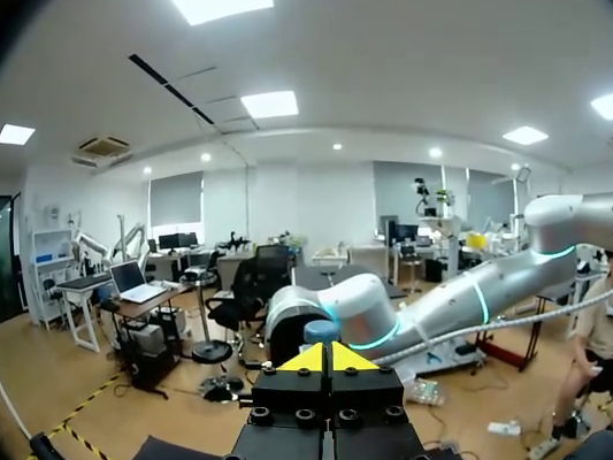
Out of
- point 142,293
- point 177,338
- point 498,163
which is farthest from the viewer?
point 498,163

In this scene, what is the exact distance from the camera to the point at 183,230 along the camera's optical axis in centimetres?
510.0

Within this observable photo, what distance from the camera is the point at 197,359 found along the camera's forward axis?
4.590ft

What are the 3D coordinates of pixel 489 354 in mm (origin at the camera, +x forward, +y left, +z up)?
(1556, -1676, -1119)

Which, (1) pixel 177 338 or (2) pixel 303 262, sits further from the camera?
(2) pixel 303 262

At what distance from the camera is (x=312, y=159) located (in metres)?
4.824

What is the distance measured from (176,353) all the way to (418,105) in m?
3.763

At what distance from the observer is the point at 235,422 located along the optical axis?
1141mm

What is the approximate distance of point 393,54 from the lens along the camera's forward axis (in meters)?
1.548

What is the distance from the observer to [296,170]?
15.914 feet

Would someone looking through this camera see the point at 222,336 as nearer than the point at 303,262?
Yes

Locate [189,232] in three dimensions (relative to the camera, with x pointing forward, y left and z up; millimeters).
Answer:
(5045, 2638, -17)

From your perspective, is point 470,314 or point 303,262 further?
point 303,262

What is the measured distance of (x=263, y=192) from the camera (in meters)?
4.834

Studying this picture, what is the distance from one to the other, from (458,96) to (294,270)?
2.585 metres

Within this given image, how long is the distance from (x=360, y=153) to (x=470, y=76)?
2.860 metres

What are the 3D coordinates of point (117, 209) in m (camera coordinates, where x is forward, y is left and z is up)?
(4.208, 4.187, 0.559)

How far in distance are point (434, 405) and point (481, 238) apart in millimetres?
3213

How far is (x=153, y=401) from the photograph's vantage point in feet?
3.934

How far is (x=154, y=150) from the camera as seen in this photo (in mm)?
3355

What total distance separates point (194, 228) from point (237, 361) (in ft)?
12.890

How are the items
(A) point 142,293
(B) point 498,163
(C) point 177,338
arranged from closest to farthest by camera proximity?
1. (A) point 142,293
2. (C) point 177,338
3. (B) point 498,163

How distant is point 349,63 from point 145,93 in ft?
6.502
